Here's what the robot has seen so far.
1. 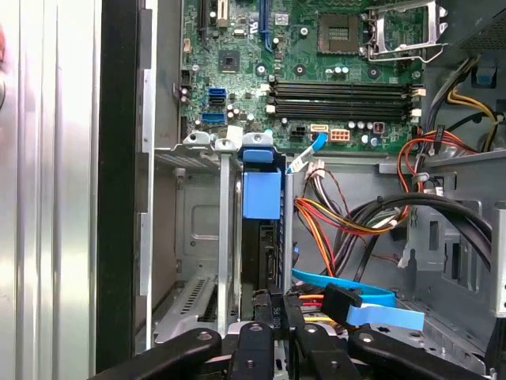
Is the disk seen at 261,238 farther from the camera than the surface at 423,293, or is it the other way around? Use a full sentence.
Comparing how far the disk seen at 261,238 and the surface at 423,293 are from the camera, the farther is the surface at 423,293.

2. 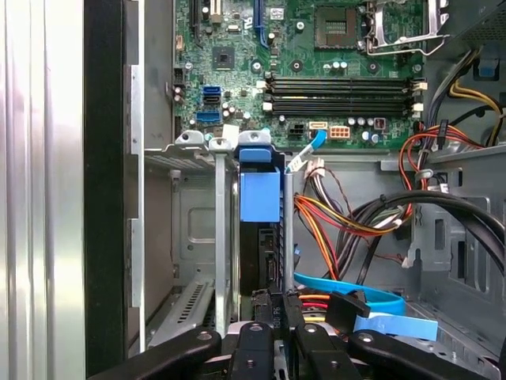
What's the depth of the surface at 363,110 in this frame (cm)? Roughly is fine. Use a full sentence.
The distance between the lens and the surface at 363,110 is 30 centimetres.

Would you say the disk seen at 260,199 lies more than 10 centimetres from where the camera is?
Yes

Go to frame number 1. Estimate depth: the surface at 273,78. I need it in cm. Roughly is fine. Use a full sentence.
The depth of the surface at 273,78 is 30 centimetres.

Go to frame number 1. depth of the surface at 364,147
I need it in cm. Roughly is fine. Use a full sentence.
The surface at 364,147 lies at roughly 32 centimetres from the camera.

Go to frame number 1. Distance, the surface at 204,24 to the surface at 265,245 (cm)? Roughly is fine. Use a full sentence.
The straight-line distance between the surface at 204,24 and the surface at 265,245 is 24 centimetres.

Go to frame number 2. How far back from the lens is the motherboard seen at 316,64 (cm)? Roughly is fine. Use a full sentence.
The distance between the camera and the motherboard seen at 316,64 comes out to 30 centimetres.

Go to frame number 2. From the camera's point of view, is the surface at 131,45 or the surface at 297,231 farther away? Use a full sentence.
Between the surface at 297,231 and the surface at 131,45, the one lying at greater depth is the surface at 297,231.

